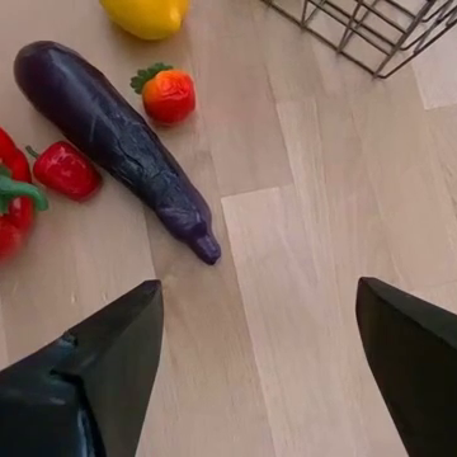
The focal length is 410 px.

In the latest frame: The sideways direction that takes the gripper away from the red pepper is right.
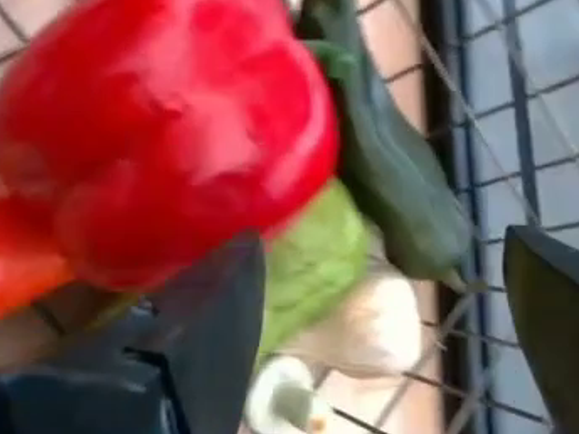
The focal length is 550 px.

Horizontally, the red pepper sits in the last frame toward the left.
